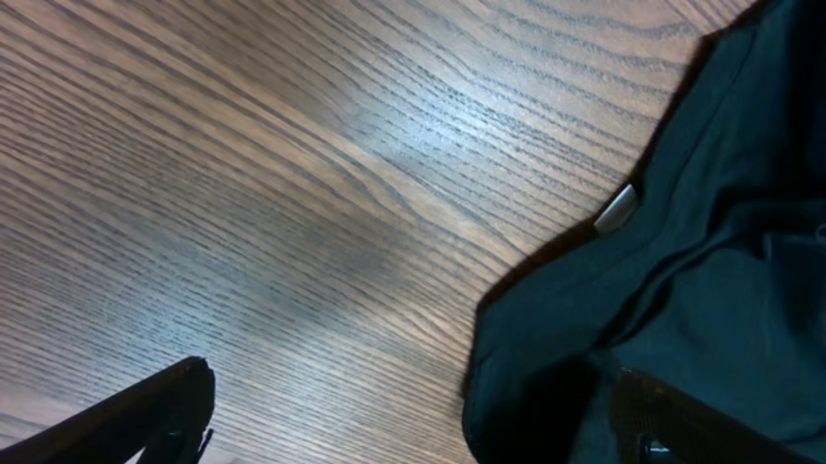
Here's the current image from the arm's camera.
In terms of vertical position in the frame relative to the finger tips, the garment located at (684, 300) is further up.
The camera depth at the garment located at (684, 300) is 0.225 meters.
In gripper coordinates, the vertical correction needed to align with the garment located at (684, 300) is 0.060 meters down.
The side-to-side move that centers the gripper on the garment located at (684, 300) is 0.146 meters right.
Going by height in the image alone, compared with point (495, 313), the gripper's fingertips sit lower.
